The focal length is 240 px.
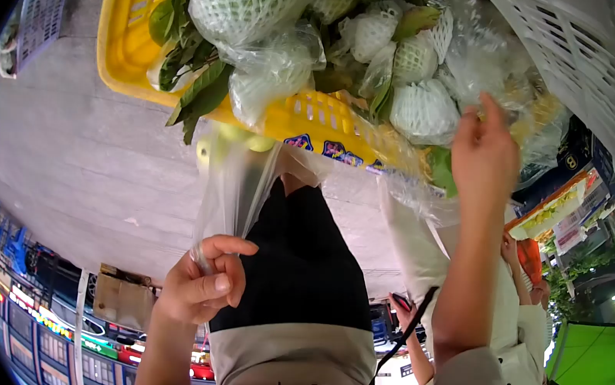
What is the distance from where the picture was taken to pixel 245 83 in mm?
206

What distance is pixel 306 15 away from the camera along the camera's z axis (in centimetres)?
25.2

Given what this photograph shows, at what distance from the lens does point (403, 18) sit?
0.754 feet

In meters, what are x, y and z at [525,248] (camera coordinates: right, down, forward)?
(1.015, 0.268, 0.745)

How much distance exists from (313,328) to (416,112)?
1.252 ft

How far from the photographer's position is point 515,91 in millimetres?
211

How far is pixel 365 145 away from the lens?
0.327m

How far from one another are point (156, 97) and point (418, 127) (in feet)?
1.118

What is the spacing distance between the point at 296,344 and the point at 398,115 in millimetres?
403

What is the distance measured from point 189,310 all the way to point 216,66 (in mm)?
255

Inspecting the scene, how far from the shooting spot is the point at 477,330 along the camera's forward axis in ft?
0.786

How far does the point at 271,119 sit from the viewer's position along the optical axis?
27.4cm

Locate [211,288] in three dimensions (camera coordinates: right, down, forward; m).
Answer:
(-0.095, 0.092, 0.204)

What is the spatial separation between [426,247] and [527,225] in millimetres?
700

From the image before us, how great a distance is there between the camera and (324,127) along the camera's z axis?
1.003 ft

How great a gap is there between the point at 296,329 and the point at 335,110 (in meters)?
0.362

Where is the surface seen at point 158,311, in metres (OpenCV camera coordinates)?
(-0.191, 0.147, 0.229)

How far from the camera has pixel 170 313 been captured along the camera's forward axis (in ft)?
0.730
